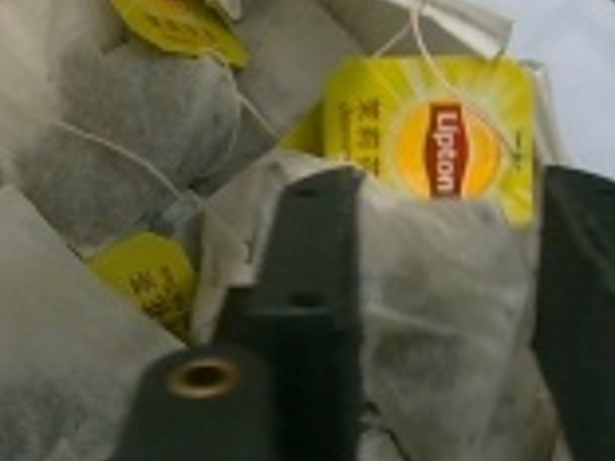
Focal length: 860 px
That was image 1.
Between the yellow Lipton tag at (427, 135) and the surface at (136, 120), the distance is 4.6 centimetres.
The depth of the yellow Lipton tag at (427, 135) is 11.2 centimetres.
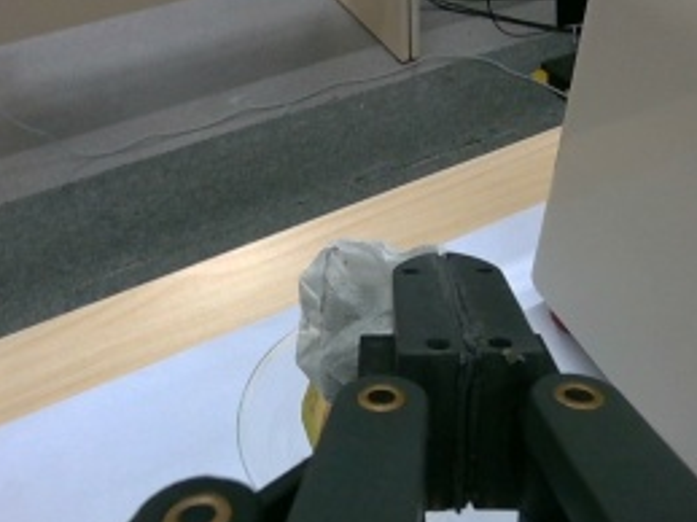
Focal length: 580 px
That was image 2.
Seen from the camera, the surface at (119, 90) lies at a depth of 170.3 centimetres.
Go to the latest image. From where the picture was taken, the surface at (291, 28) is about 187.6 centimetres away.
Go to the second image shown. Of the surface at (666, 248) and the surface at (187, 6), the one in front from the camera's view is the surface at (666, 248).
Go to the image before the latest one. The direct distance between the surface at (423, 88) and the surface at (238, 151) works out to 3.3 centimetres.
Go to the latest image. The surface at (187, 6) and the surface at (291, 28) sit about 42.0 centimetres from each other.
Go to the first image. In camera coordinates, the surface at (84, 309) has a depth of 11.8 centimetres.
